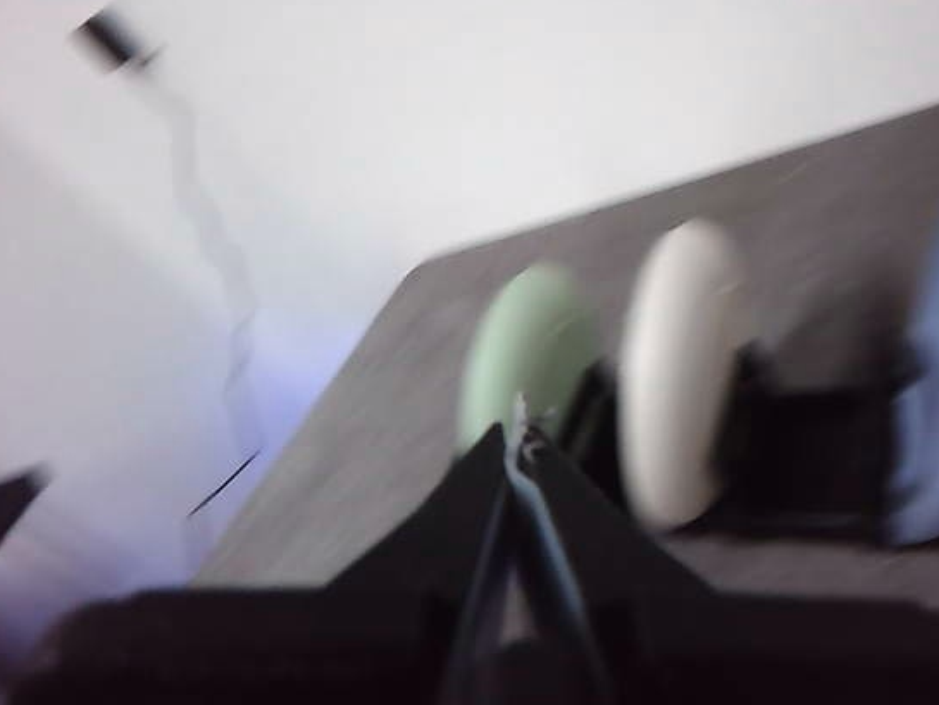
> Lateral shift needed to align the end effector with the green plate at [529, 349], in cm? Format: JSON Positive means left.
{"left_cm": -1.0}
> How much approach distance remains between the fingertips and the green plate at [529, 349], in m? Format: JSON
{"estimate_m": 0.371}
